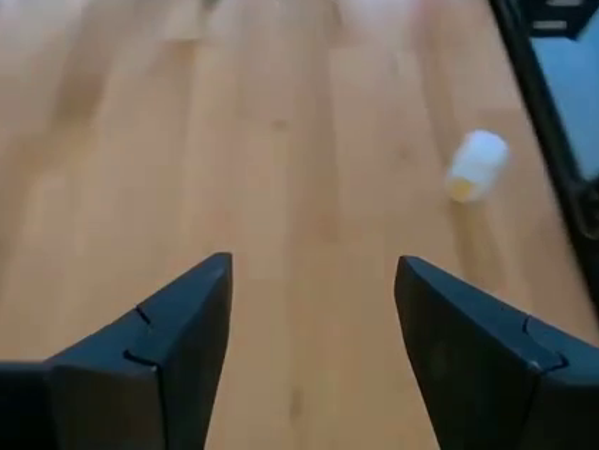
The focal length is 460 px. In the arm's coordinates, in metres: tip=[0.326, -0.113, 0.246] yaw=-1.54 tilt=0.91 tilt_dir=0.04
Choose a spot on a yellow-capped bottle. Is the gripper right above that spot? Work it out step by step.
Yellow-capped bottle: pixel (474, 164)
Going straight down, the gripper lands at: (293, 418)
Error right in the picture ~ 0.142 m
Error up in the picture ~ 0.171 m
Picture right, in the arm's axes = (cos(yaw), sin(yaw)) = (cos(-1.54), sin(-1.54)) = (0.031, -1.000)
Picture up, in the arm's axes = (-sin(yaw), cos(yaw)) = (1.000, 0.031)
Move = error right * picture right + error up * picture up = 0.142 * (0.031, -1.000) + 0.171 * (1.000, 0.031) = (0.175, -0.137) m
Target = tip + move = (0.326, -0.113) + (0.175, -0.137) = (0.501, -0.250) m
Distance to move = sqrt(0.175**2 + (-0.137)**2) = 0.222 m
Lined up (within 0.02 m)? 0.222 >= 0.02, so no
